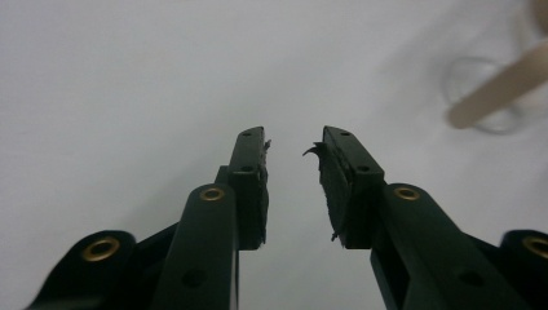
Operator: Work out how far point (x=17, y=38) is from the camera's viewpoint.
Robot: about 20.1 cm
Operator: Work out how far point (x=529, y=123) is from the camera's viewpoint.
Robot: about 24.4 cm
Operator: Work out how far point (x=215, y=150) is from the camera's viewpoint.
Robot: about 19.3 cm
